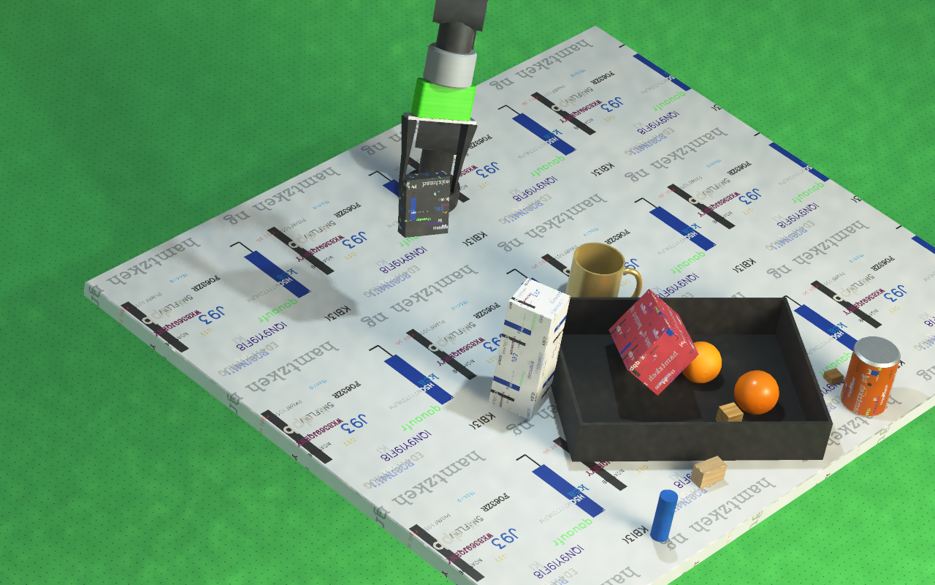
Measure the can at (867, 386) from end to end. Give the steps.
True size ≈ 12.6 cm
Endpoints: (859, 414), (881, 338)
Size in the image = sqrt((881 - 859)^2 + (414 - 338)^2) = 79 px
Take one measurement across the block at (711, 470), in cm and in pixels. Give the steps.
True size ≈ 5.9 cm
Endpoints: (690, 479), (726, 465)
Size in the image = sqrt((726 - 690)^2 + (479 - 465)^2) = 39 px
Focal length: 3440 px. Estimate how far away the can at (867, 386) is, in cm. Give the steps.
Depth = focal length * true size / size in the image = 3440 * 12.6 / 79 = 548.7 cm
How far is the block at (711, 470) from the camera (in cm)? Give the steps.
Depth = focal length * true size / size in the image = 3440 * 5.9 / 39 = 520.4 cm
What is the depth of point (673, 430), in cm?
521.9
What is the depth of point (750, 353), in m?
5.485
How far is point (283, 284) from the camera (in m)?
5.453
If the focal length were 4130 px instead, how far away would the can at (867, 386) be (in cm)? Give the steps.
Depth = focal length * true size / size in the image = 4130 * 12.6 / 79 = 658.7 cm
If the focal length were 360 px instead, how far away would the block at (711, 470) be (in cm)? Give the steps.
Depth = focal length * true size / size in the image = 360 * 5.9 / 39 = 54.5 cm
